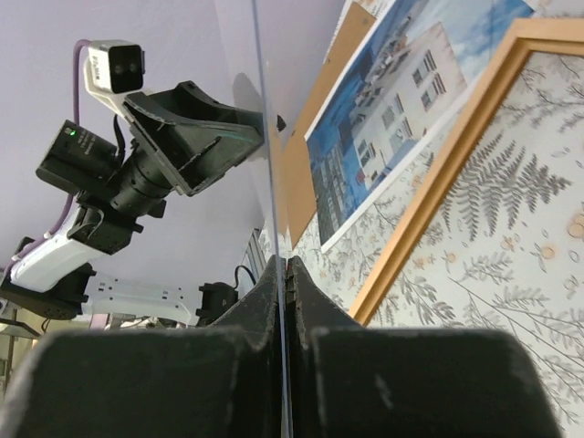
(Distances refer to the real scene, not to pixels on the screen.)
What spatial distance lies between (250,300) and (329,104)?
63.9 centimetres

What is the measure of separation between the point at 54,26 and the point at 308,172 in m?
0.574

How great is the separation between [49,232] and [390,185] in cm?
45.3

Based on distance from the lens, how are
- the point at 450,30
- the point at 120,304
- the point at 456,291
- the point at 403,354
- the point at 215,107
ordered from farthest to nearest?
1. the point at 120,304
2. the point at 450,30
3. the point at 215,107
4. the point at 456,291
5. the point at 403,354

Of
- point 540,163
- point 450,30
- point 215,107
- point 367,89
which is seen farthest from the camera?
point 367,89

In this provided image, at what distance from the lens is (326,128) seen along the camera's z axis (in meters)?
0.677

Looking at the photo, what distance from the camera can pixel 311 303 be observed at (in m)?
0.093

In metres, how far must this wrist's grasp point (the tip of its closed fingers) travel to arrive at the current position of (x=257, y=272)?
0.743

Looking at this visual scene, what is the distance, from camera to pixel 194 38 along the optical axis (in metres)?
0.758

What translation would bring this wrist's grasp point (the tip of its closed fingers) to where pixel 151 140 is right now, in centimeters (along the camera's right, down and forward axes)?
(-11.7, -8.6, 15.8)

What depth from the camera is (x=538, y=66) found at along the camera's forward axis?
29.5 centimetres

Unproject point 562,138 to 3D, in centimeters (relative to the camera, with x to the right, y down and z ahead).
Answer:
(20.3, -6.1, 26.4)

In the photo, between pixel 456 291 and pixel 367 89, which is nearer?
pixel 456 291

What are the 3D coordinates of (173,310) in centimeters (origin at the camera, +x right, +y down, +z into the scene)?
(-20.7, 16.0, 63.3)

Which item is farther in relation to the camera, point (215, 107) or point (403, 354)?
point (215, 107)

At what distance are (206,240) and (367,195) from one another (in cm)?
59.3

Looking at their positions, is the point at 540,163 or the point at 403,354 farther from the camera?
the point at 540,163

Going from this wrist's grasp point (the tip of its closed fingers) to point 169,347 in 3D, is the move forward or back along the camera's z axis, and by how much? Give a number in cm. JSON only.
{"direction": "back", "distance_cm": 11.7}

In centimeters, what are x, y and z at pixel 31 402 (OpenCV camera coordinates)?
(-2.2, 1.5, 3.0)

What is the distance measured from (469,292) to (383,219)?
0.521 ft

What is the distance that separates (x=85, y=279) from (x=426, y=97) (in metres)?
0.579

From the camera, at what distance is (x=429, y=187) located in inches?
14.11

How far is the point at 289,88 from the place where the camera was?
0.842 meters

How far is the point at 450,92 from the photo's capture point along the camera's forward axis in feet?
1.271

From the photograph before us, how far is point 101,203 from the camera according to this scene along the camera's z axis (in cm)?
38.8

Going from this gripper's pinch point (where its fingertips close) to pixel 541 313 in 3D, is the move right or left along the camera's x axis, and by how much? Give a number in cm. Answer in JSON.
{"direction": "right", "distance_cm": 18.1}

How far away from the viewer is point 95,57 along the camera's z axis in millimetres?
319
